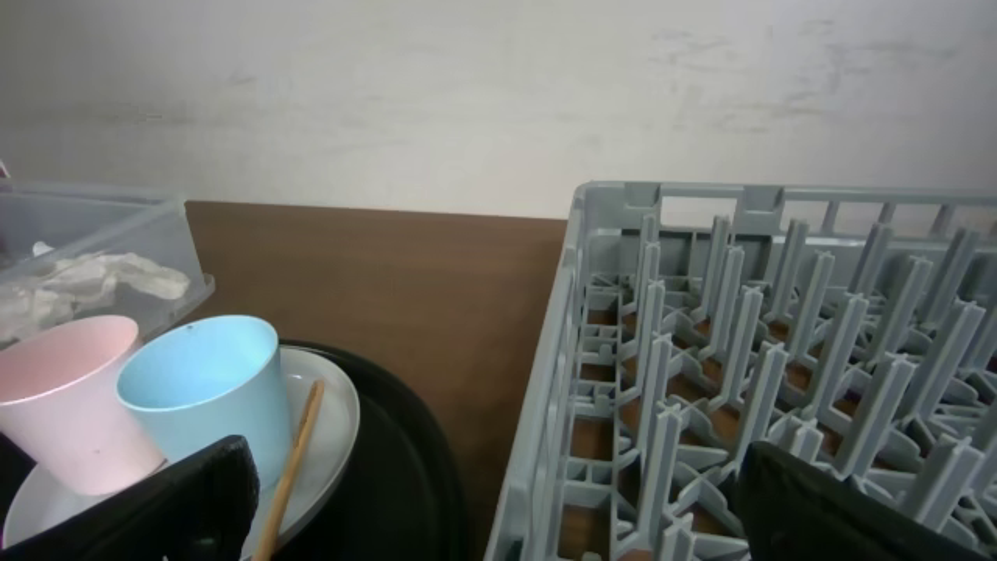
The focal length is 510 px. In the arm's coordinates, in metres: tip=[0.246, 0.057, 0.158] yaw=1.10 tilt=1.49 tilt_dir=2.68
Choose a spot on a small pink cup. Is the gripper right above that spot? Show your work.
Small pink cup: pixel (67, 421)
Spot straight below the gripper: below the picture
Gap right in the picture ≈ -0.217 m
Gap up in the picture ≈ 0.113 m
Picture right, in the arm's axes = (cos(yaw), sin(yaw)) = (cos(1.10), sin(1.10)) = (0.454, 0.891)
Picture up, in the arm's axes = (-sin(yaw), cos(yaw)) = (-0.891, 0.454)
Move = gap right * picture right + gap up * picture up = -0.217 * (0.454, 0.891) + 0.113 * (-0.891, 0.454) = (-0.199, -0.142) m
Goal = tip + move = (0.246, 0.057) + (-0.199, -0.142) = (0.047, -0.085) m
Length of the move = sqrt((-0.199)^2 + (-0.142)^2) = 0.244 m
Lined up (within 0.02 m)? 0.244 >= 0.02, so no
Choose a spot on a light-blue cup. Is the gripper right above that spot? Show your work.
Light-blue cup: pixel (209, 382)
Spot straight below the gripper: below the picture
Gap right in the picture ≈ -0.168 m
Gap up in the picture ≈ 0.151 m
Picture right, in the arm's axes = (cos(yaw), sin(yaw)) = (cos(1.10), sin(1.10)) = (0.454, 0.891)
Picture up, in the arm's axes = (-sin(yaw), cos(yaw)) = (-0.891, 0.454)
Move = gap right * picture right + gap up * picture up = -0.168 * (0.454, 0.891) + 0.151 * (-0.891, 0.454) = (-0.211, -0.081) m
Goal = tip + move = (0.246, 0.057) + (-0.211, -0.081) = (0.035, -0.024) m
Length of the move = sqrt((-0.211)^2 + (-0.081)^2) = 0.226 m
Lined up (within 0.02 m)? 0.226 >= 0.02, so no
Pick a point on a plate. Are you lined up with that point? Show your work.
Plate: pixel (47, 504)
Spot straight below the gripper: below the picture
Gap right in the picture ≈ -0.256 m
Gap up in the picture ≈ 0.113 m
Picture right, in the arm's axes = (cos(yaw), sin(yaw)) = (cos(1.10), sin(1.10)) = (0.454, 0.891)
Picture up, in the arm's axes = (-sin(yaw), cos(yaw)) = (-0.891, 0.454)
Move = gap right * picture right + gap up * picture up = -0.256 * (0.454, 0.891) + 0.113 * (-0.891, 0.454) = (-0.217, -0.177) m
Goal = tip + move = (0.246, 0.057) + (-0.217, -0.177) = (0.029, -0.120) m
Length of the move = sqrt((-0.217)^2 + (-0.177)^2) = 0.280 m
Lined up (within 0.02 m)? 0.280 >= 0.02, so no
